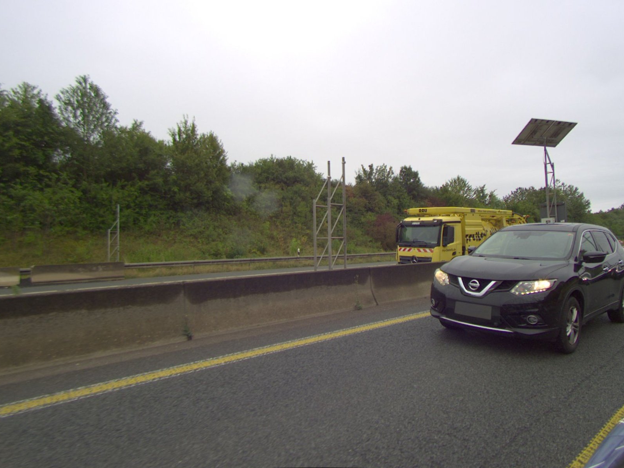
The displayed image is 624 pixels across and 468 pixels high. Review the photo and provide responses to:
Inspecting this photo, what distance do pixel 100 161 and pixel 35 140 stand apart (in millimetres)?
4383

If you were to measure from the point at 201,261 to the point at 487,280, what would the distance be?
851 inches

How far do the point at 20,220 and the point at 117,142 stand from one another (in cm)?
924

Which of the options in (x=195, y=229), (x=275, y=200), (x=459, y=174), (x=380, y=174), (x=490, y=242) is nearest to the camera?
(x=490, y=242)

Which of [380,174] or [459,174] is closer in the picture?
[380,174]

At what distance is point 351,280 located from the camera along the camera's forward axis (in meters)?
7.74

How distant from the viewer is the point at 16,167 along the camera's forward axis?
2579cm

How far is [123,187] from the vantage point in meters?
31.1

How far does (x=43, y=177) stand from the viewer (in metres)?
26.7

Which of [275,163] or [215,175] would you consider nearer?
[215,175]

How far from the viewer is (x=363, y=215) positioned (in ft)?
148

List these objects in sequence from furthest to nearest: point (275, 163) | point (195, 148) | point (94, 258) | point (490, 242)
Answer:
1. point (275, 163)
2. point (195, 148)
3. point (94, 258)
4. point (490, 242)

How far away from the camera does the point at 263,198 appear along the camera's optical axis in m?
39.4

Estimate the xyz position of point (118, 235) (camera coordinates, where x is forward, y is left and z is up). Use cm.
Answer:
(2334, 1150, -9)

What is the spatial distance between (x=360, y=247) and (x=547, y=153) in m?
20.6

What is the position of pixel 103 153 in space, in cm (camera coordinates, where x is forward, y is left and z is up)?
(2858, 1521, 567)

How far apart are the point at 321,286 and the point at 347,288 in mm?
683

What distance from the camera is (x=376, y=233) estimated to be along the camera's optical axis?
42175 millimetres

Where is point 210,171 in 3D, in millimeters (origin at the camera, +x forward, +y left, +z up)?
(33877, 8781, 5253)

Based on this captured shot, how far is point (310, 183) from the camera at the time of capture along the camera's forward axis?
149ft

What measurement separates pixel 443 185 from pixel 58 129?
158 feet

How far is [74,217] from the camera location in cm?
2678
